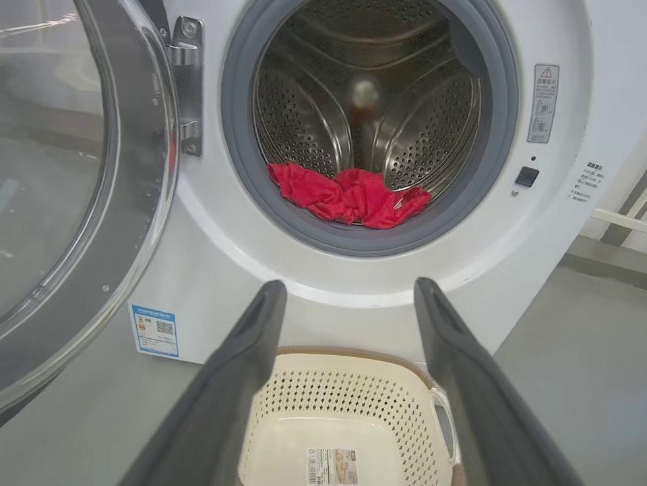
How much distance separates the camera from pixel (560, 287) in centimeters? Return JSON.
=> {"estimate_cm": 116.7}
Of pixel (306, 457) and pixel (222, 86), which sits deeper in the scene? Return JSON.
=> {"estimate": "pixel (306, 457)"}
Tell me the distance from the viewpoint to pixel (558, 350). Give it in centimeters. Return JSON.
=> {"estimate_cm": 87.5}
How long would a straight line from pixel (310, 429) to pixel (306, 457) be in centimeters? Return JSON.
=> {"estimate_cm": 4.8}
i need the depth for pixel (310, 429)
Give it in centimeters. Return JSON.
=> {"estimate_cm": 55.8}
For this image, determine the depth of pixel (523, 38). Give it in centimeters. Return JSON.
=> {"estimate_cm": 33.8}
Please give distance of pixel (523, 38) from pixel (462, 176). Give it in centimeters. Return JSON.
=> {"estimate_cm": 16.1}
